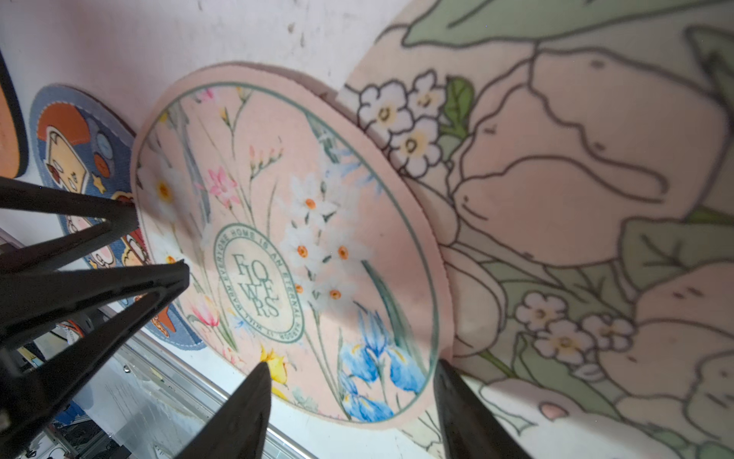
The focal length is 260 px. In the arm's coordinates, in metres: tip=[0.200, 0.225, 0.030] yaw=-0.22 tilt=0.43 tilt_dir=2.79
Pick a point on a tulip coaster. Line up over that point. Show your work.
Tulip coaster: at (271, 196)
Spot straight below the gripper: (379, 334)
Gap right in the image ≈ -0.050 m
Gap up in the image ≈ 0.053 m
Image right, in the arm's axes = (cos(yaw), sin(yaw)) = (cos(-0.22), sin(-0.22)) = (0.976, -0.218)
Image up, in the arm's axes = (-sin(yaw), cos(yaw)) = (0.218, 0.976)
Move = gap right * image right + gap up * image up = -0.050 * (0.976, -0.218) + 0.053 * (0.218, 0.976) = (-0.037, 0.063) m
Goal = tip + move = (0.200, 0.225) + (-0.037, 0.063) = (0.163, 0.288) m
Length of the move = sqrt((-0.037)^2 + 0.063^2) = 0.073 m
Lined up already (within 0.02 m)? 0.073 >= 0.02, so no
